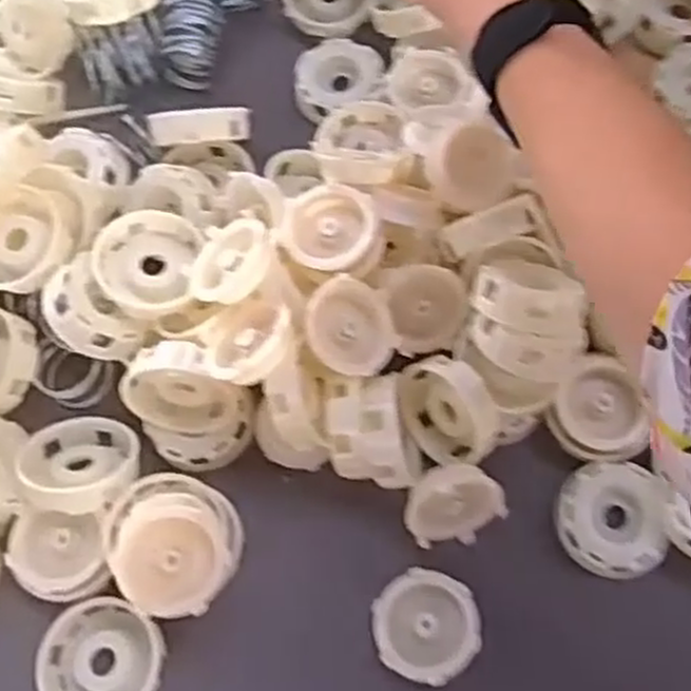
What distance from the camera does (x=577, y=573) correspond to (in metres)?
0.458

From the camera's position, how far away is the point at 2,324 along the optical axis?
18.87 inches

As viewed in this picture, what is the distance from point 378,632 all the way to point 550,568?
0.105 metres

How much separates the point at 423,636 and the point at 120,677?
0.158 m

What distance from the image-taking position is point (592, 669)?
0.451 meters

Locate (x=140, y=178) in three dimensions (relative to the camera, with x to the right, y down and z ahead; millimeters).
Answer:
(-122, -101, 511)

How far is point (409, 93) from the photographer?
519 mm

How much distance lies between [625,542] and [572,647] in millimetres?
71

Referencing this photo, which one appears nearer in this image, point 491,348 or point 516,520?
point 491,348

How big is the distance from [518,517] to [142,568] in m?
0.208

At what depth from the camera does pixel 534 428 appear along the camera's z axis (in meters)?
0.468

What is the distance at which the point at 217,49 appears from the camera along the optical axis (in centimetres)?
56.3

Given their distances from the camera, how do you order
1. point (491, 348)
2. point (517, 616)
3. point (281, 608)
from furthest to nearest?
point (281, 608), point (517, 616), point (491, 348)

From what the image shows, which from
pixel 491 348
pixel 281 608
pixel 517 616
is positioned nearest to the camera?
pixel 491 348

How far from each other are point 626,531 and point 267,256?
9.50 inches

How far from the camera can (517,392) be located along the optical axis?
1.541 feet

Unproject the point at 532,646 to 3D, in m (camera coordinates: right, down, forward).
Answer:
(0.108, 0.171, 0.477)

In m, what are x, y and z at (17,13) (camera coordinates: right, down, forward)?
(-0.212, -0.217, 0.550)

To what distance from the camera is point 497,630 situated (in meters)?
0.489

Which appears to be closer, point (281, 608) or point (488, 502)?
point (488, 502)

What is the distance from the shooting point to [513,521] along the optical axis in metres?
0.486

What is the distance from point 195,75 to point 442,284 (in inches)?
9.21
